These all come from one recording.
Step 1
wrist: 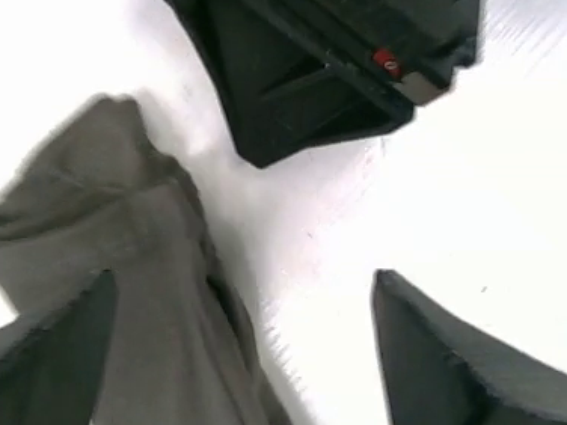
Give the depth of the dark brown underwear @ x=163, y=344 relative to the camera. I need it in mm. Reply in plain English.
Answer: Looks like 224 mm.
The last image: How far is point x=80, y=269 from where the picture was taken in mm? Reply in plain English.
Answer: Depth: 226 mm.
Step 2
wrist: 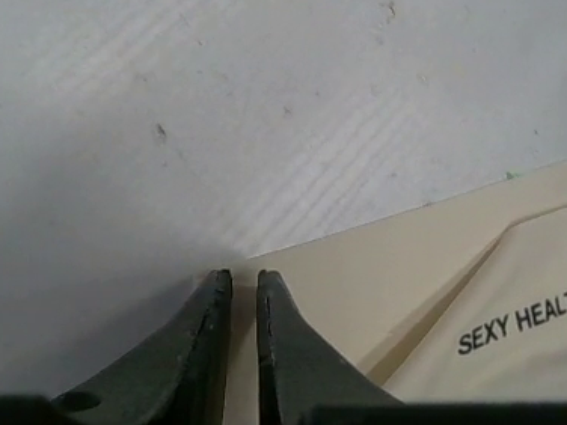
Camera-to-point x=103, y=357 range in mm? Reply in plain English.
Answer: The camera is 90 mm from point x=103, y=357.
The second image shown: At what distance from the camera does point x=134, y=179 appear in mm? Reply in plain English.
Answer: About 141 mm.
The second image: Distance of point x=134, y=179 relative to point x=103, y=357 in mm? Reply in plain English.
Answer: Straight line: 60 mm.
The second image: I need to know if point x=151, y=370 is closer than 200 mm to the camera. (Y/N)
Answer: Y.
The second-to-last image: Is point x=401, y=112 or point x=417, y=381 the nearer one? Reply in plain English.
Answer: I'd say point x=417, y=381.
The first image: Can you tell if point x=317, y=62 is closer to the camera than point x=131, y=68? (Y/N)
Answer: Y.
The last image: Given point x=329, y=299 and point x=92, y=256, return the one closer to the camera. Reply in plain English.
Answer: Point x=92, y=256.
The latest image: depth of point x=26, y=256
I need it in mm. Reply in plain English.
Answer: 133 mm, roughly.
